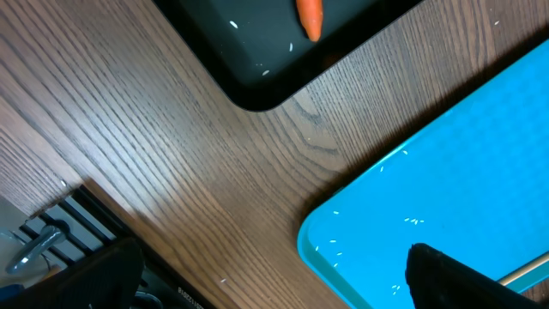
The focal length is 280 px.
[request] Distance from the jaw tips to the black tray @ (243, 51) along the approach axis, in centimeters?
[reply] 15.2 centimetres
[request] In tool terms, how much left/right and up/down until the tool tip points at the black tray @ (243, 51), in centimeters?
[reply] 2.4 centimetres to the left, 5.0 centimetres up
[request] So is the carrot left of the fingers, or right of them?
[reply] Right
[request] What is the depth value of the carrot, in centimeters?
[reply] 19.3 centimetres
